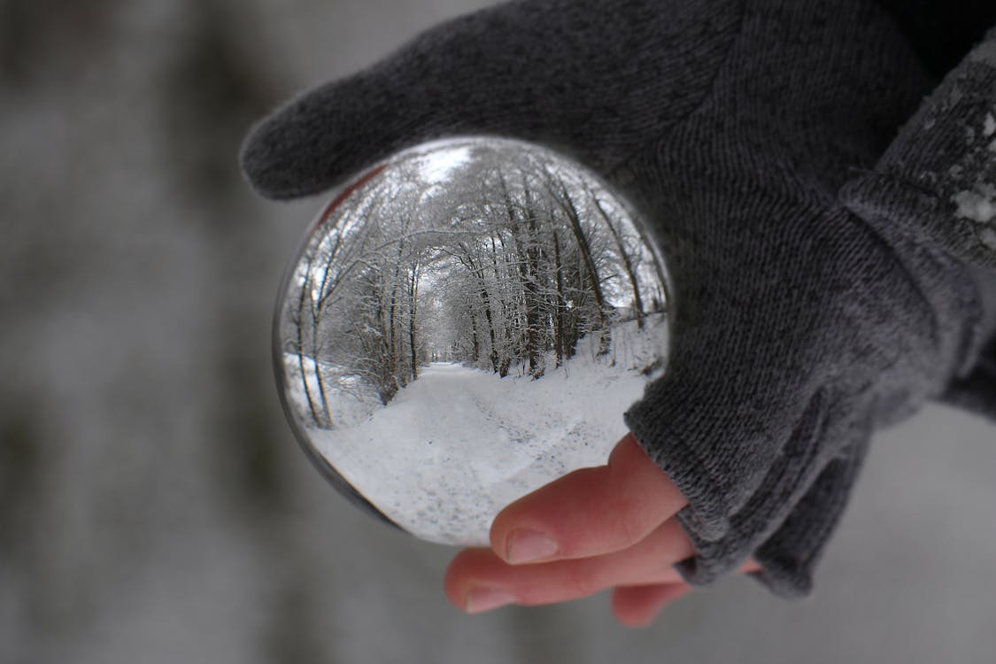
Edge to edge, how wide is the crystal sphere at column 468, row 331?
About 0.080 m
